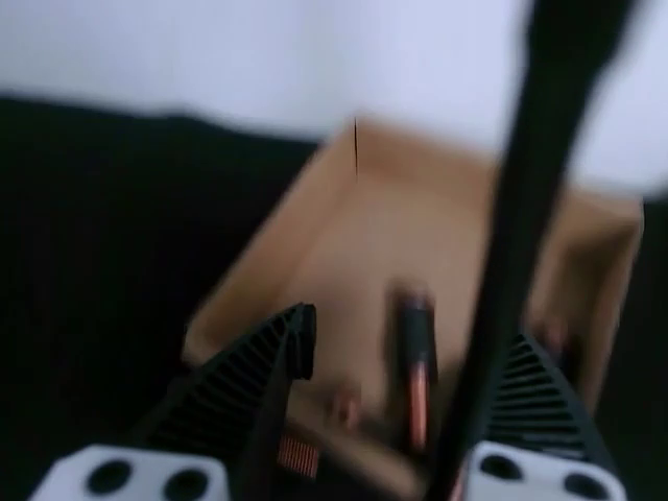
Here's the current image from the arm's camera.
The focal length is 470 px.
Weighing the spot at x=60, y=127 against the spot at x=370, y=142 for camera distance, the nearer is the spot at x=370, y=142.
Relative to the camera, the spot at x=296, y=18 sits at a depth of 0.26 m.
From where the picture was taken, the spot at x=418, y=207 is about 0.29 m away.
Comparing the spot at x=440, y=56 and the spot at x=333, y=102, the more distant object is the spot at x=333, y=102.
Along the camera's viewing axis, the spot at x=276, y=261 is 0.25 m out.
Measured point to point, the spot at x=276, y=261 and the spot at x=60, y=127 are 0.23 m apart.
